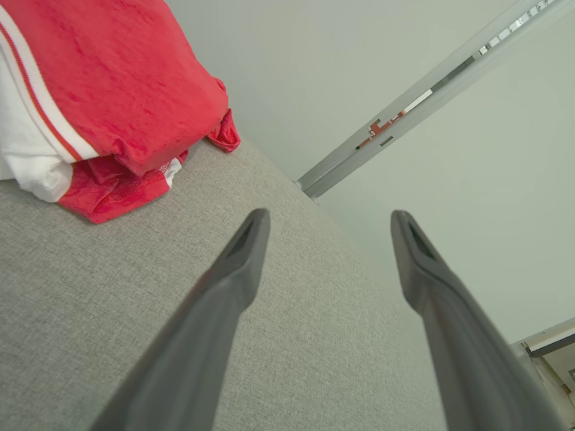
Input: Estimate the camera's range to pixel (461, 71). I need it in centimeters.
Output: 60.3 cm.
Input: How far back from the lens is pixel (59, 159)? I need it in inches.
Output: 7.4 in.
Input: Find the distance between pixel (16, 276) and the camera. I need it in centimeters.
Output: 16.9 cm.
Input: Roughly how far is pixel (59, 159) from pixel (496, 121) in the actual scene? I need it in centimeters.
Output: 79.0 cm.
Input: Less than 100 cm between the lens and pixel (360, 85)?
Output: Yes.
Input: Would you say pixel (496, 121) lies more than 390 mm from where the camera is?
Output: Yes.
